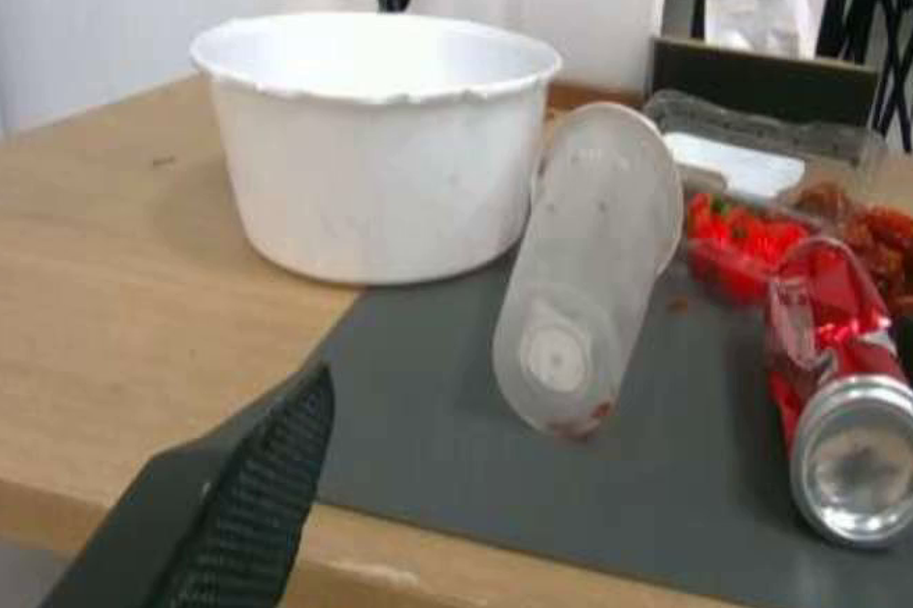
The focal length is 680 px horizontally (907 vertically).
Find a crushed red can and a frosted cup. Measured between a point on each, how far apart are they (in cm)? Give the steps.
Crushed red can: at (858, 437), depth ≈ 25.0 cm
Frosted cup: at (607, 198), depth ≈ 32.7 cm
Gap across the image ≈ 11.4 cm
Depth gap = 32.7 - 25.0 = 7.7 cm
Total distance = sqrt(gap across the image^2 + depth gap^2) = sqrt(11.4^2 + 7.7^2) = 13.8 cm
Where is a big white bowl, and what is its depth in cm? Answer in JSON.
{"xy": [380, 135], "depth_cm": 35.0}
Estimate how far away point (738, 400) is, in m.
0.34
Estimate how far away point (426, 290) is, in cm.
40.1
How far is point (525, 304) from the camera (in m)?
0.29
